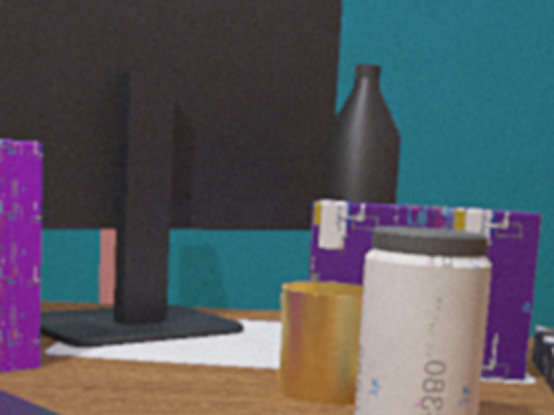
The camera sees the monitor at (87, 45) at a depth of 850 mm.
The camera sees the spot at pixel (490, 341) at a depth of 734 mm.
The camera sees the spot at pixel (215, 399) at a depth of 620 mm.
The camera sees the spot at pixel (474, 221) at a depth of 731 mm.
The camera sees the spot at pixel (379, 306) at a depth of 518 mm.
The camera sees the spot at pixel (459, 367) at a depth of 506 mm.
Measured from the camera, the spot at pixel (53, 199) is 832 mm away.
